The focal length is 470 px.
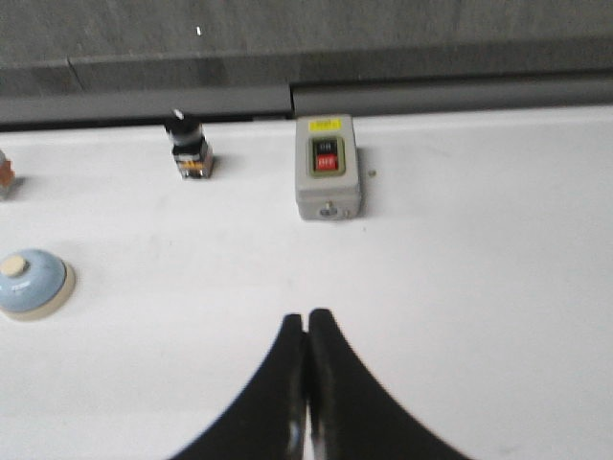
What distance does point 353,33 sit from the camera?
48.3 cm

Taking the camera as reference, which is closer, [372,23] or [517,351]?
[517,351]

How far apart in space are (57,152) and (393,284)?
1.306 feet

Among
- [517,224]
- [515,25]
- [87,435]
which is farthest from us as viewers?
[515,25]

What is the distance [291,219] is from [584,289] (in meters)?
0.26

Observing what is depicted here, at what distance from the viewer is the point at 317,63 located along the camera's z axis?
477 millimetres

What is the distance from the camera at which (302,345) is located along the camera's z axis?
0.306ft

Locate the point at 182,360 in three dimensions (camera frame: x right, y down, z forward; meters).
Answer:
(-0.095, 0.111, 0.372)

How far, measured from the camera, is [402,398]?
34.2cm

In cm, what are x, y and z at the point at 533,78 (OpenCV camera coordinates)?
(24.5, -14.9, 50.5)

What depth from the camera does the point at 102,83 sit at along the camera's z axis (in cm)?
50.0

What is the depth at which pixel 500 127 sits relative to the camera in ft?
1.69

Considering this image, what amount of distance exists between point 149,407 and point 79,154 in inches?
12.21

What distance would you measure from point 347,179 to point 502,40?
209 mm

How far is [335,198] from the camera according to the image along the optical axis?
421mm

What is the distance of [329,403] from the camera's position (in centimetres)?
7.4

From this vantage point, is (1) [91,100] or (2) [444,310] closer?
(2) [444,310]

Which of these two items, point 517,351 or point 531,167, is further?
point 531,167

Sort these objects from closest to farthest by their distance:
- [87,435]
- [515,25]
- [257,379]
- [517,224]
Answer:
[257,379]
[87,435]
[517,224]
[515,25]

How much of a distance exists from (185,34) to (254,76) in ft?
0.29

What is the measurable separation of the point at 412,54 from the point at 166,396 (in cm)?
37.8

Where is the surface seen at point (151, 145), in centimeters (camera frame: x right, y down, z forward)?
(-17.1, -8.3, 53.5)

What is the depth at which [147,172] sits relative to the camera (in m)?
0.51
